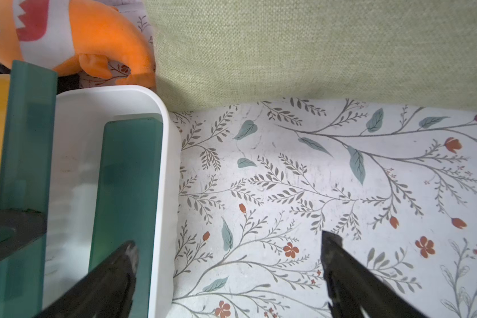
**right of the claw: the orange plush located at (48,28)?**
No

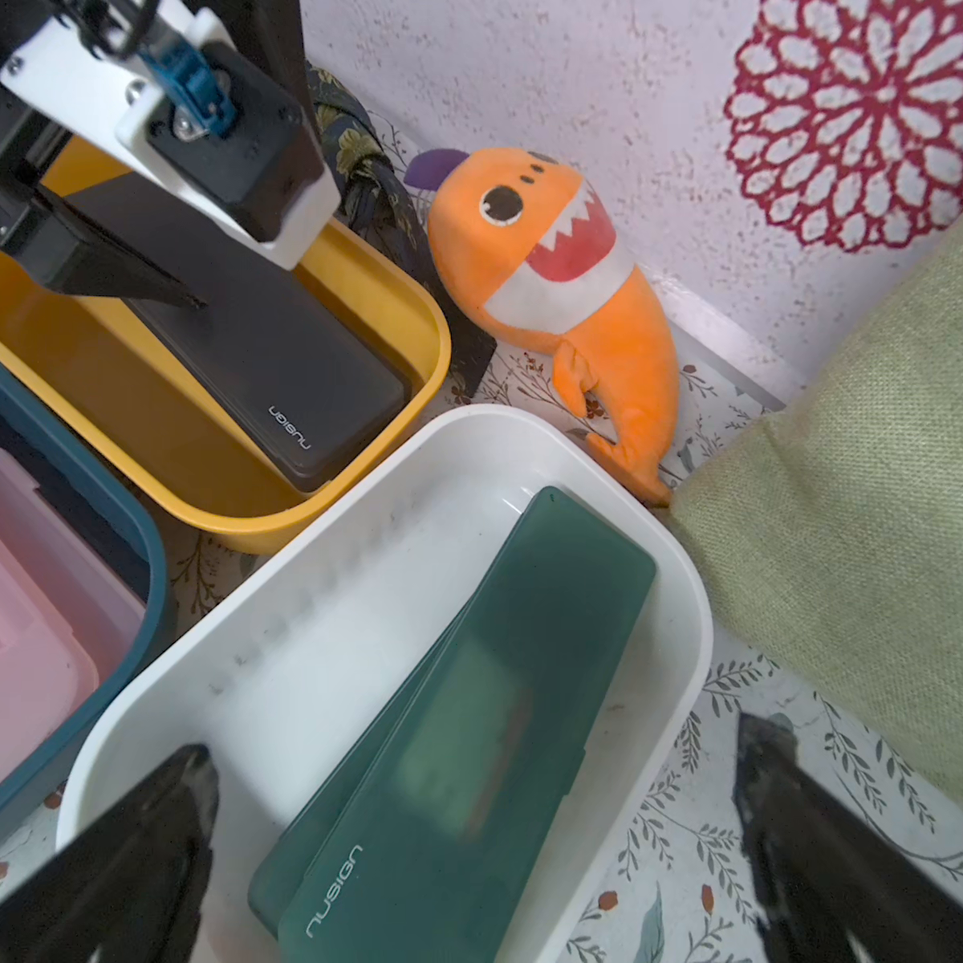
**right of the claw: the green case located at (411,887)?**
No

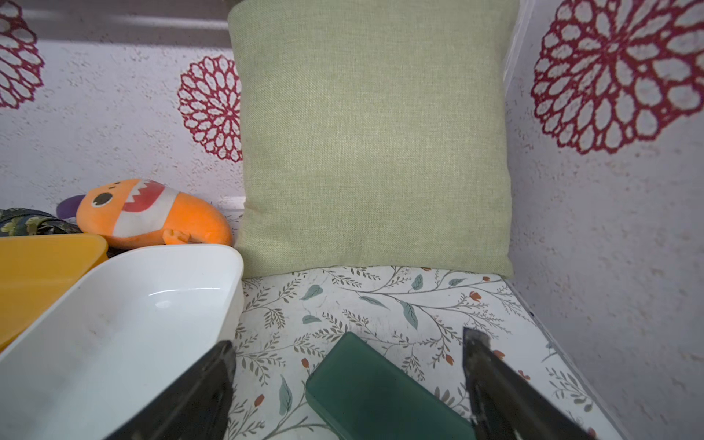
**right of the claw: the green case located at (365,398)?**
Yes

